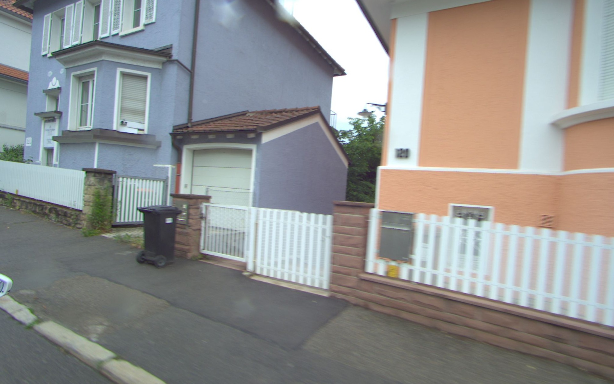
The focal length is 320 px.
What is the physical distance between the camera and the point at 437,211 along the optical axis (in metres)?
5.42

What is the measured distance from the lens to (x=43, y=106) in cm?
1231

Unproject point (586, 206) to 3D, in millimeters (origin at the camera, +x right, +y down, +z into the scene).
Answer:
(3666, 80, 4162)

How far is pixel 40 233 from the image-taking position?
652 centimetres

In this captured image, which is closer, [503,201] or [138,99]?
[503,201]

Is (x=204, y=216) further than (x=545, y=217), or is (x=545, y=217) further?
(x=204, y=216)

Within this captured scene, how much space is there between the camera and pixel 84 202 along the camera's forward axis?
7.37 m

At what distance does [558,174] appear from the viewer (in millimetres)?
4659

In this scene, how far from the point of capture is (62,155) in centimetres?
950

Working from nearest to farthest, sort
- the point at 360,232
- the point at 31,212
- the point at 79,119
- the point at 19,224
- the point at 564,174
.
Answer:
the point at 360,232, the point at 564,174, the point at 19,224, the point at 31,212, the point at 79,119

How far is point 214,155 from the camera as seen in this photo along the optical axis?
28.6 feet

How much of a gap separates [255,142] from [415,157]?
12.5ft

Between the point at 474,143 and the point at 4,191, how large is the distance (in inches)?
502

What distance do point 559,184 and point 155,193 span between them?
8.59 meters

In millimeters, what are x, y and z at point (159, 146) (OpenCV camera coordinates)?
(-4206, -1465, 8935)

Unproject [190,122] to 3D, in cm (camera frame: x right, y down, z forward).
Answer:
(-338, -215, 906)

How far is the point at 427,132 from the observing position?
560cm

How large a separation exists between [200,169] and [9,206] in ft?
18.3

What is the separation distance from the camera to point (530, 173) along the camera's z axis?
15.8ft

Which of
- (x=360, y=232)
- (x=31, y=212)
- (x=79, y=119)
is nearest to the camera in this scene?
(x=360, y=232)

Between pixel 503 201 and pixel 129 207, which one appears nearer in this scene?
pixel 503 201

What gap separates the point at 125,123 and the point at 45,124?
19.6ft

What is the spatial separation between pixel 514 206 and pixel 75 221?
8891mm
